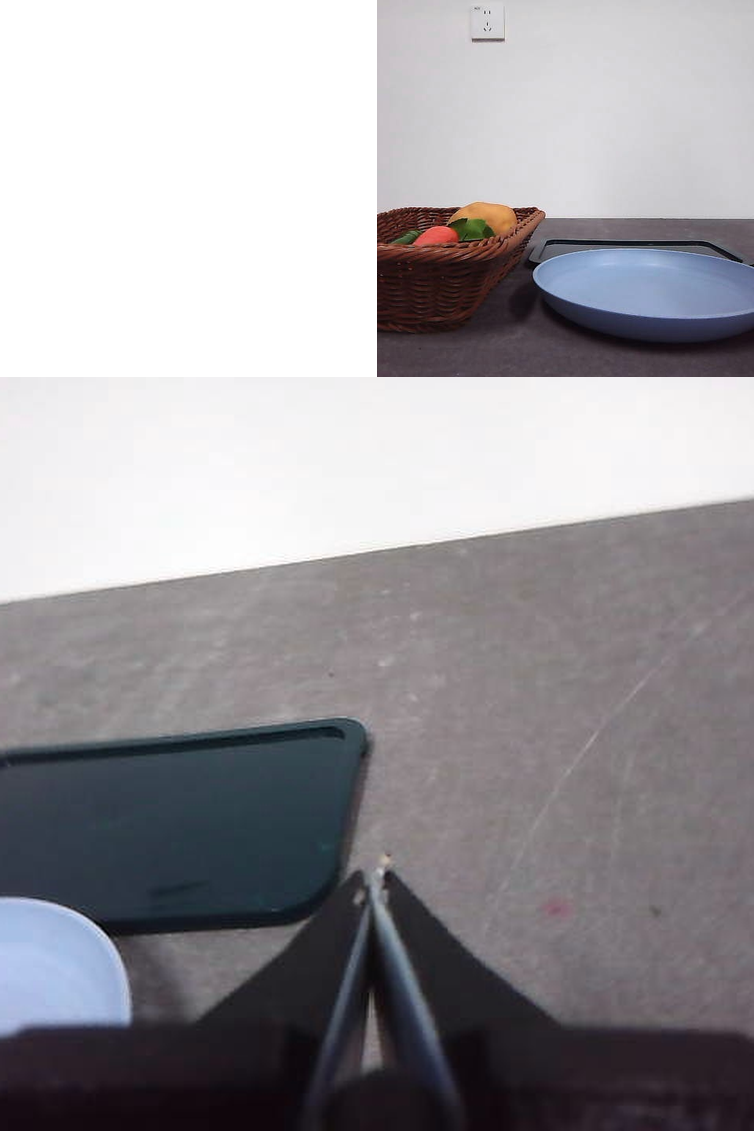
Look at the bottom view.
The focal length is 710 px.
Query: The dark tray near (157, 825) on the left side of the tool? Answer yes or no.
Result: yes
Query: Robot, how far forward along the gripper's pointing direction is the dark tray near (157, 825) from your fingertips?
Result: 23.3 cm
